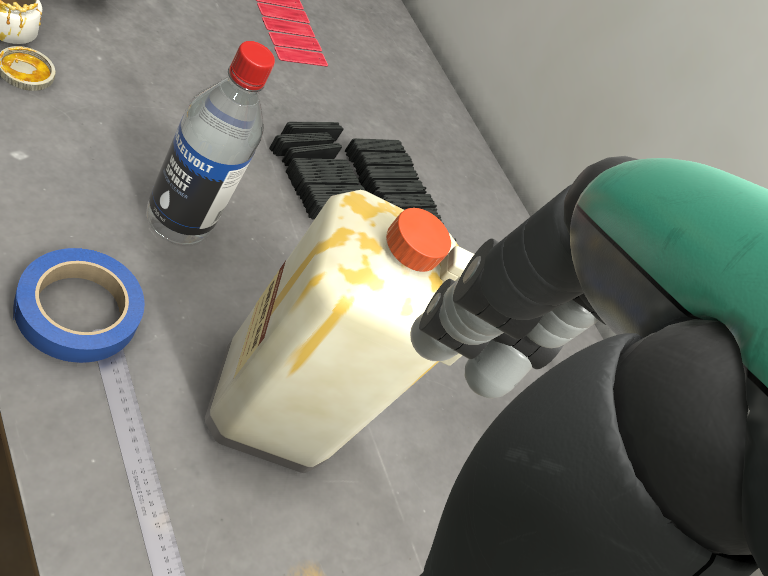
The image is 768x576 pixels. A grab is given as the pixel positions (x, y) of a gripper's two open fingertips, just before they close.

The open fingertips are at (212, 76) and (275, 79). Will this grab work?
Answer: Yes

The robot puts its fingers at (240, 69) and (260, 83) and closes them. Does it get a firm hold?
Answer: No

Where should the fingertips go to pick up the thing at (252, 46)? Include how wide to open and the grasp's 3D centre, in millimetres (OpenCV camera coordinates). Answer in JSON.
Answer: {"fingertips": [[217, 64], [274, 94]], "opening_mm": 57, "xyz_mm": [-126, -191, 675]}

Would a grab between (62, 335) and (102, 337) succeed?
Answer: No

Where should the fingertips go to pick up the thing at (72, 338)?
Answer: [[105, 316], [148, 329]]

